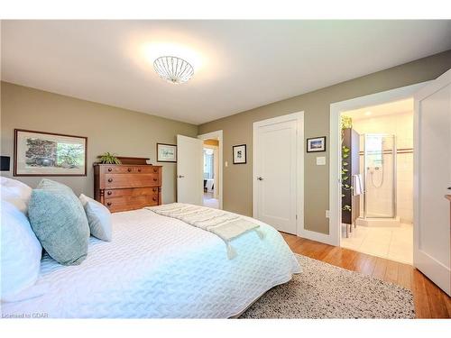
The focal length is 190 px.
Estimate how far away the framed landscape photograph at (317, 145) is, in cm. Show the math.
Edge pixels: (306, 144), (326, 144)
Real span ≈ 29.5 cm
Span in pixels = 326 - 306 = 20 px
Distance from the camera = focal length × real span / span in pixels = 190 × 29.5 / 20 = 280.2 cm
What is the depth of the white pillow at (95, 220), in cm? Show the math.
Edge pixels: (80, 194), (110, 241)
Real span ≈ 35.3 cm
Span in pixels = √((110 - 80)² + (241 - 194)²) = 56 px
Distance from the camera = focal length × real span / span in pixels = 190 × 35.3 / 56 = 119.8 cm
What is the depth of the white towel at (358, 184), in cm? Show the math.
Edge pixels: (356, 174), (358, 195)
Real span ≈ 35.8 cm
Span in pixels = √((358 - 356)² + (195 - 174)²) = 21 px
Distance from the camera = focal length × real span / span in pixels = 190 × 35.8 / 21 = 323.9 cm
